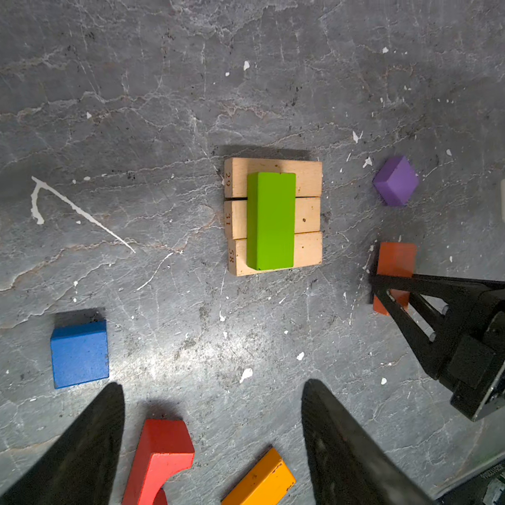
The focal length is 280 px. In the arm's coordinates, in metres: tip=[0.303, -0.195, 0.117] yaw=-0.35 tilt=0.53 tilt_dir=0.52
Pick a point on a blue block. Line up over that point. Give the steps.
Blue block: pixel (78, 342)
Where the gripper would land: (155, 308)
Gap right in the picture ≈ -0.047 m
Gap up in the picture ≈ -0.011 m
Picture right, in the arm's axes = (cos(yaw), sin(yaw)) = (cos(-0.35), sin(-0.35)) = (0.939, -0.343)
Picture up, in the arm's axes = (-sin(yaw), cos(yaw)) = (0.343, 0.939)
Move = gap right · picture right + gap up · picture up = -0.047 · (0.939, -0.343) + (-0.011) · (0.343, 0.939) = (-0.048, 0.006) m
Goal = tip + move = (0.303, -0.195) + (-0.048, 0.006) = (0.255, -0.189) m
Length of the move = √((-0.048)² + 0.006²) = 0.048 m
Lined up before moving (within 0.02 m)? 0.048 ≥ 0.02, so no
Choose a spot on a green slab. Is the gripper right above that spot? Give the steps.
Green slab: pixel (272, 188)
Where the gripper would land: (155, 308)
Gap right in the picture ≈ 0.071 m
Gap up in the picture ≈ 0.075 m
Picture right, in the arm's axes = (cos(yaw), sin(yaw)) = (cos(-0.35), sin(-0.35)) = (0.939, -0.343)
Picture up, in the arm's axes = (-sin(yaw), cos(yaw)) = (0.343, 0.939)
Move = gap right · picture right + gap up · picture up = 0.071 · (0.939, -0.343) + 0.075 · (0.343, 0.939) = (0.092, 0.046) m
Goal = tip + move = (0.303, -0.195) + (0.092, 0.046) = (0.395, -0.149) m
Length of the move = √(0.092² + 0.046²) = 0.103 m
Lined up (within 0.02 m)? 0.103 ≥ 0.02, so no
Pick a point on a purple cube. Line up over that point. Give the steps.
Purple cube: pixel (395, 179)
Where the gripper would land: (155, 308)
Gap right in the picture ≈ 0.201 m
Gap up in the picture ≈ 0.087 m
Picture right, in the arm's axes = (cos(yaw), sin(yaw)) = (cos(-0.35), sin(-0.35)) = (0.939, -0.343)
Picture up, in the arm's axes = (-sin(yaw), cos(yaw)) = (0.343, 0.939)
Move = gap right · picture right + gap up · picture up = 0.201 · (0.939, -0.343) + 0.087 · (0.343, 0.939) = (0.219, 0.013) m
Goal = tip + move = (0.303, -0.195) + (0.219, 0.013) = (0.522, -0.182) m
Length of the move = √(0.219² + 0.013²) = 0.219 m
Lined up before moving (within 0.02 m)? 0.219 ≥ 0.02, so no
